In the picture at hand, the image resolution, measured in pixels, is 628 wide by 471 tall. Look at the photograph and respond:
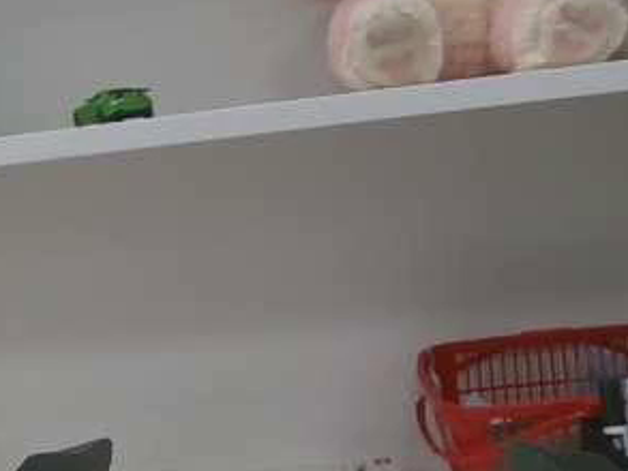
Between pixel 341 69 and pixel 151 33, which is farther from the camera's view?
pixel 151 33

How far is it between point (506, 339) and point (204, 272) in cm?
28.4

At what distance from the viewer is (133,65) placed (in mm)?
758

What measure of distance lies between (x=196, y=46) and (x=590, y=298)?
424 millimetres

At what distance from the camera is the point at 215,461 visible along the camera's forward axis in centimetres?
81.3

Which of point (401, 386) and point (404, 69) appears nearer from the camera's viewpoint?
point (404, 69)

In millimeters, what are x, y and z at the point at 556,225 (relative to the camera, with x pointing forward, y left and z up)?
(770, -216, 8)

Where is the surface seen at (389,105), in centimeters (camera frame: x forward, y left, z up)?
(52.2, -4.5, 7.9)

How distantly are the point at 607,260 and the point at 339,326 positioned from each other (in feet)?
0.817

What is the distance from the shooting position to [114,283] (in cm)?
79.1

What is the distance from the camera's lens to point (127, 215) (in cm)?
78.0

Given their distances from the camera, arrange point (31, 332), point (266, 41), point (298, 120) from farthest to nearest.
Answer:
1. point (31, 332)
2. point (266, 41)
3. point (298, 120)

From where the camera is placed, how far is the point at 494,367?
78.1 centimetres

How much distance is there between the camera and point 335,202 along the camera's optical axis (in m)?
0.772

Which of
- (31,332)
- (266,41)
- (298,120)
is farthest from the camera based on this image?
(31,332)

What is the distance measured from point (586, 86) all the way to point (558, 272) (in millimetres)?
293

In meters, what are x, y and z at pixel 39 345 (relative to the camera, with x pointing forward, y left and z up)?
(0.803, 0.267, -0.107)

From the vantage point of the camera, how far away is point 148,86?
76.0 cm

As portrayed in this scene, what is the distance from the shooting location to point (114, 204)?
2.556 ft

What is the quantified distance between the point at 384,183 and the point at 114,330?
29.1 centimetres

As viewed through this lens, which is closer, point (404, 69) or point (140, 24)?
point (404, 69)

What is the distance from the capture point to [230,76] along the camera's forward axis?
757 millimetres

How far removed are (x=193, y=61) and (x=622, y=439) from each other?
469 millimetres
